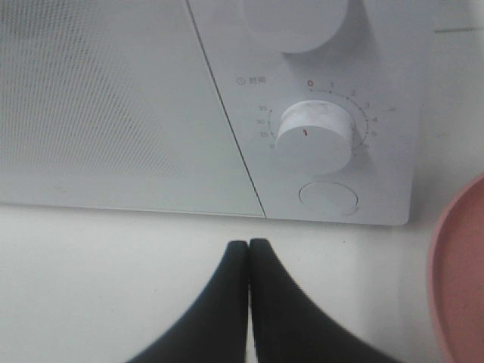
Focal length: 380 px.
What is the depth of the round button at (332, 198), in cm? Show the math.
Real span ≈ 3.5 cm
Opposite edges: (299, 198), (357, 198)
Apparent span = 357 - 299 = 58 px
Distance from the camera = focal length · real span / apparent span = 380 · 3.5 / 58 = 22.9 cm
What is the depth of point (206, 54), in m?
0.171
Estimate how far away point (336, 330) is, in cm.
7.0
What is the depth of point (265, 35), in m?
0.138
